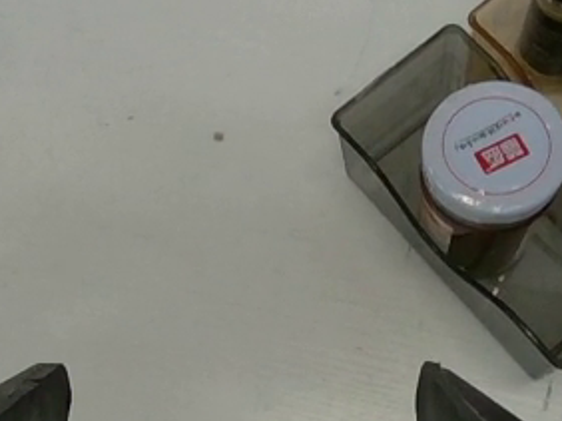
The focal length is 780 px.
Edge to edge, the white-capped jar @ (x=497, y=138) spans 5.9 centimeters.
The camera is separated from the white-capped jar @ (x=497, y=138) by 32.6 centimeters.
